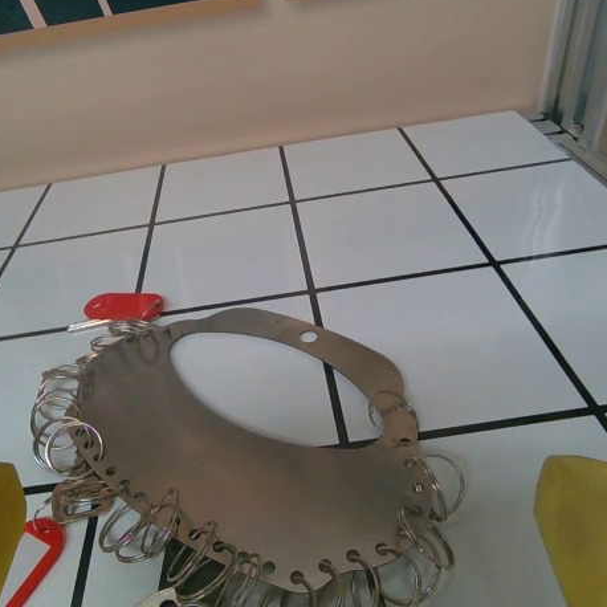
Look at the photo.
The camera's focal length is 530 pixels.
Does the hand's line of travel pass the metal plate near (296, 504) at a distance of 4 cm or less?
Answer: Nope
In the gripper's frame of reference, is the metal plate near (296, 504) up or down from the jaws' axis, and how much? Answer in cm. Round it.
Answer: In the tool frame, the vertical correction needed to align with the metal plate near (296, 504) is 8 cm down.
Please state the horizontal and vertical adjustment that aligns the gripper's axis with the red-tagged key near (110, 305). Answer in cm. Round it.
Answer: Go 9 cm to the left and 7 cm down.
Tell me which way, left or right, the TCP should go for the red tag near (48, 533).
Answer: Easy: left.
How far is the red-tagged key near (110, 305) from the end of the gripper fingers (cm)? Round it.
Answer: 22 cm away.
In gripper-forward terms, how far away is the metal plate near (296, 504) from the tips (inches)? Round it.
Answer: I'd say 3 in.
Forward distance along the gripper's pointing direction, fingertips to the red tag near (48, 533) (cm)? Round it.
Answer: Roughly 7 cm ahead of the tips.
